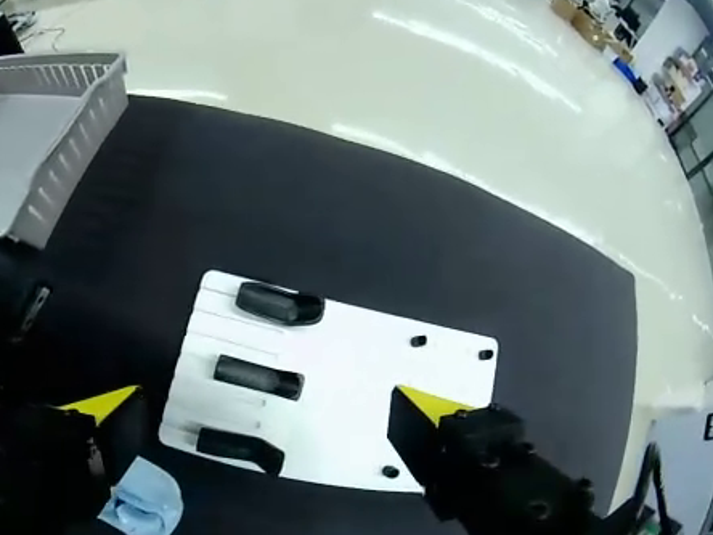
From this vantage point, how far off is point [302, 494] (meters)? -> Roughly 0.234 meters
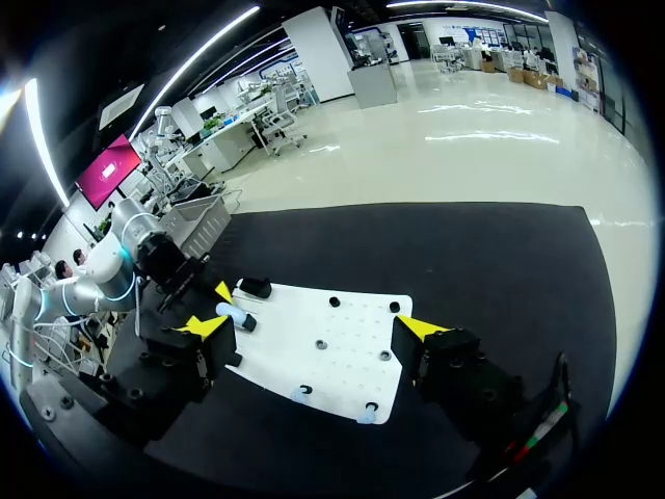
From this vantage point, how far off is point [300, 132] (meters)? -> Roughly 3.472 meters
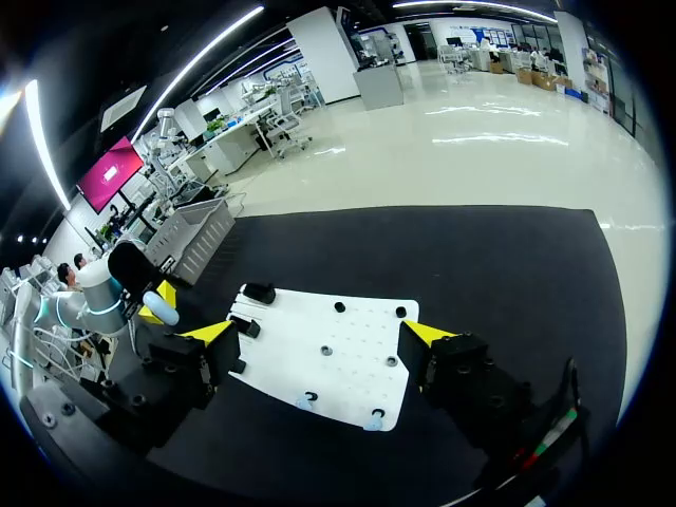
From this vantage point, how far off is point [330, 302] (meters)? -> Roughly 0.301 meters
